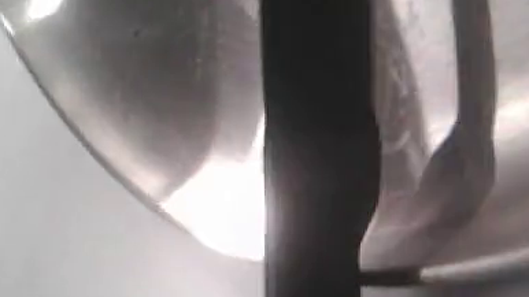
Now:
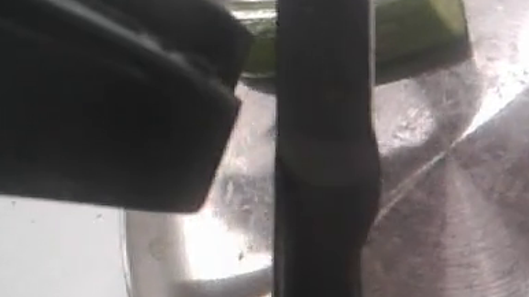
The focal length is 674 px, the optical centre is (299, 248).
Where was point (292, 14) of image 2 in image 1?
out of view
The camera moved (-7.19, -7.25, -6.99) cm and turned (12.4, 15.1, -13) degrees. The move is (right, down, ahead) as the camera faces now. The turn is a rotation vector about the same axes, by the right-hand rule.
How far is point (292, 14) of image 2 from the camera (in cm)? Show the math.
In image 1: out of view, so can't triangulate
Depth by eye ≈ 12.1 cm
